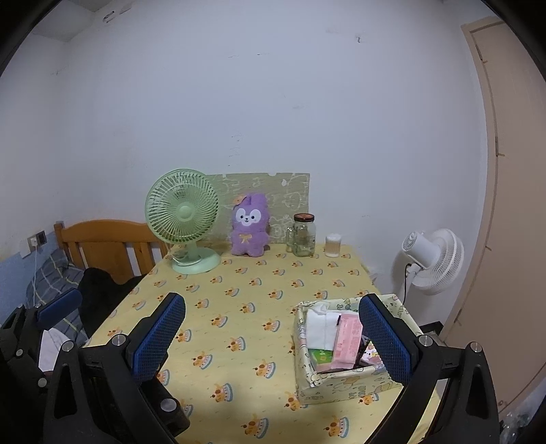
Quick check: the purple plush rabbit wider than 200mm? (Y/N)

N

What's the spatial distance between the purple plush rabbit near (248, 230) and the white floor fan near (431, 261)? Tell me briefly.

Around 728mm.

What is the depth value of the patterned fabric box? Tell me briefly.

205mm from the camera.

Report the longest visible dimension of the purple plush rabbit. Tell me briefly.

It comes to about 227mm.

